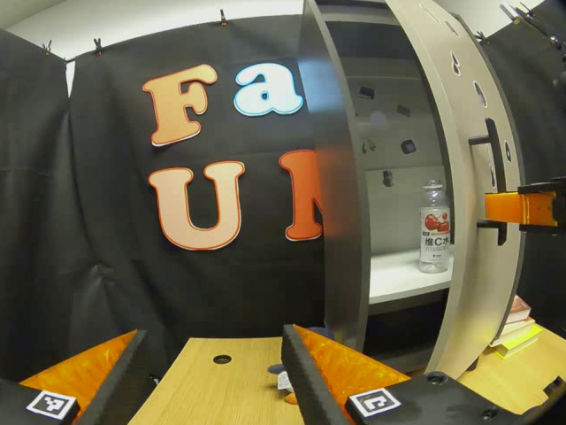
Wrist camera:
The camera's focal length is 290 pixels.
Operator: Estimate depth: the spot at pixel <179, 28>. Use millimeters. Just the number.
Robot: 925
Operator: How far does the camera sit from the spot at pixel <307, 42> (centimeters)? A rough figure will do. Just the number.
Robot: 56
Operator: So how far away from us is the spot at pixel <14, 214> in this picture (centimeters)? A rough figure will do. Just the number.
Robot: 53
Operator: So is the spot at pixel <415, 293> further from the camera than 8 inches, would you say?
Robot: yep
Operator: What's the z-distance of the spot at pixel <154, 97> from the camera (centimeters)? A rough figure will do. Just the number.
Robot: 91
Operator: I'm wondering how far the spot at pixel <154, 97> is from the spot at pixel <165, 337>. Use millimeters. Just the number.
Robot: 1075
